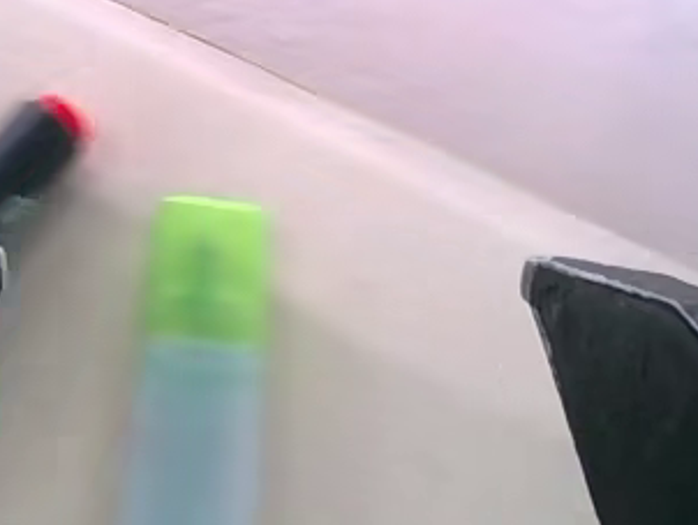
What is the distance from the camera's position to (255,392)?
0.19 meters

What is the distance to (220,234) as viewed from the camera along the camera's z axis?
20.5cm

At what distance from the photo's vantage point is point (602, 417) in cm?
9.5

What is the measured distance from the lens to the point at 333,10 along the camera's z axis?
0.859 feet

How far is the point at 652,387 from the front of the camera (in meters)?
0.09

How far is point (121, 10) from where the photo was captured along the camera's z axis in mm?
240

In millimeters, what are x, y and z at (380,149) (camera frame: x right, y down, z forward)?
(8, -30, 240)

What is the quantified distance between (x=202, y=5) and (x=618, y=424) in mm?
191

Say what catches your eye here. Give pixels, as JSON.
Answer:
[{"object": "highlighter", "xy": [195, 412]}]

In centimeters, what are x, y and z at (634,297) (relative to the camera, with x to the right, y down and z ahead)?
(2.5, 0.3, 8.9)

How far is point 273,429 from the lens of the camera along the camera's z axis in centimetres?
18.8

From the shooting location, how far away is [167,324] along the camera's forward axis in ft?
0.63
